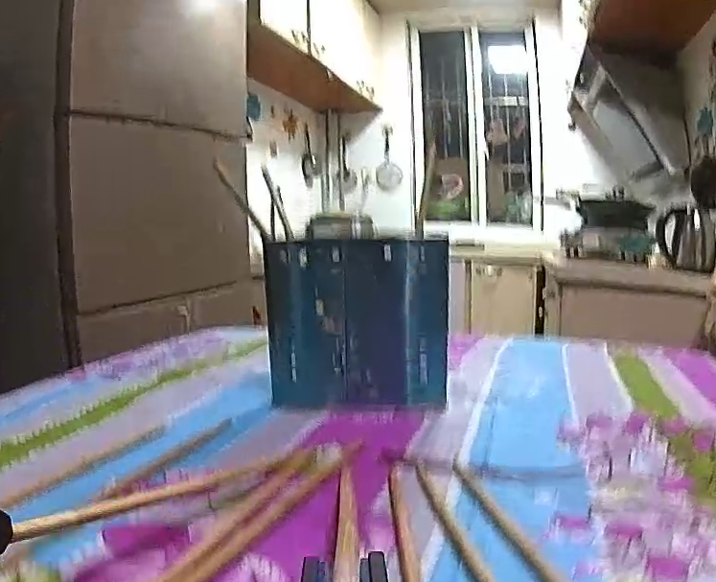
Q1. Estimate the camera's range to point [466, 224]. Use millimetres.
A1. approx. 3607 mm

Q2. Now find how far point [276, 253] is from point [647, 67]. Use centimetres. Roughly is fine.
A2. approx. 212 cm

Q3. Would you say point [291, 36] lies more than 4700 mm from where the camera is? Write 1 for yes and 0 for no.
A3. 0

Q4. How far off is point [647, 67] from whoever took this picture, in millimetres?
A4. approx. 1999 mm

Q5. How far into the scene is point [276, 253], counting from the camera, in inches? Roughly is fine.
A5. approx. 18 in

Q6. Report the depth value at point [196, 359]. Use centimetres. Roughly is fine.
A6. approx. 68 cm

